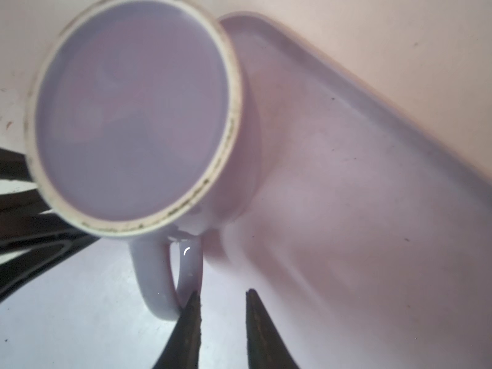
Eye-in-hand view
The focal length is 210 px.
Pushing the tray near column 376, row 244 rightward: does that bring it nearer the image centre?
no
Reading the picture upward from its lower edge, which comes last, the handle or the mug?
the mug
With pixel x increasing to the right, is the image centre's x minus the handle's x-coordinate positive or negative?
positive
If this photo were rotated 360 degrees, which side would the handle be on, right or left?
left
